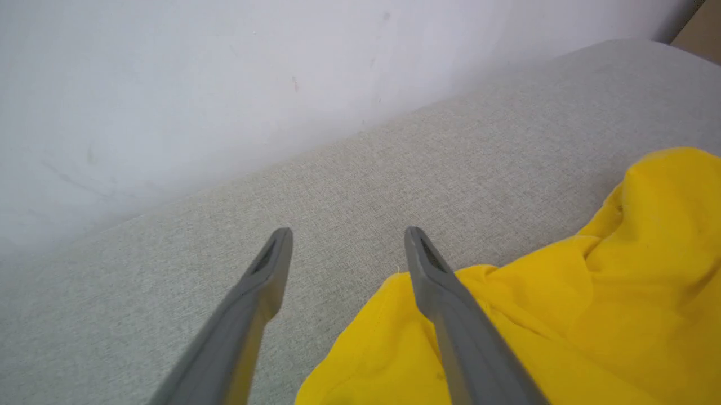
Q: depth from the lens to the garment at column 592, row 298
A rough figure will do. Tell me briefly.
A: 14 centimeters from the camera.
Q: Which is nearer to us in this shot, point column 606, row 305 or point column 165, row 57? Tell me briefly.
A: point column 606, row 305
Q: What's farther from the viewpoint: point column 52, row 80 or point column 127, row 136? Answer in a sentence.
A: Point column 127, row 136 lies farther out.
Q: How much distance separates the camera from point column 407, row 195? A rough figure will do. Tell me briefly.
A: Looks like 21 centimeters.
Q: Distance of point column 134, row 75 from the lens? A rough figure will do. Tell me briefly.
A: 25 centimeters from the camera.
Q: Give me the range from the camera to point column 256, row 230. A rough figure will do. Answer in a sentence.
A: It's 20 centimeters away.
